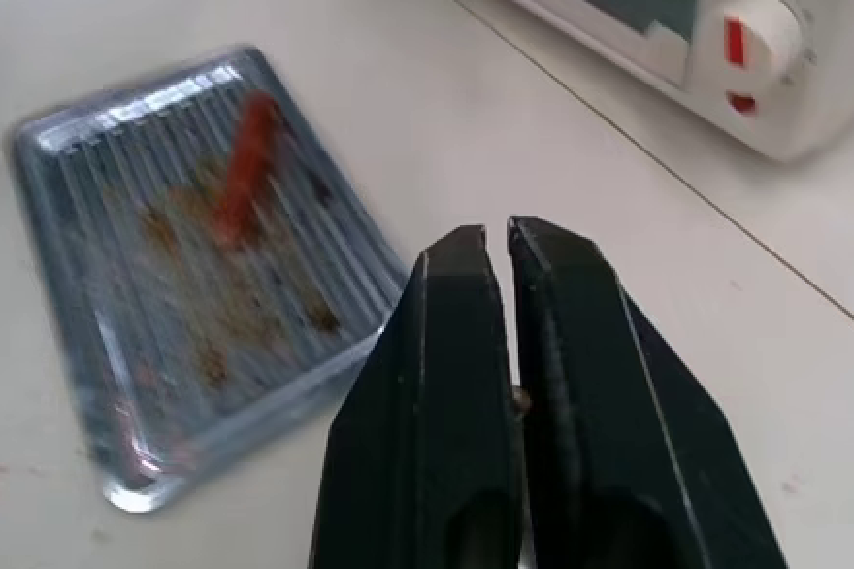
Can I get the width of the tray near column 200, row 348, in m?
I'd say 0.142 meters.

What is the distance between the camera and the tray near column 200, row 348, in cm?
It's about 32.8 centimeters away.

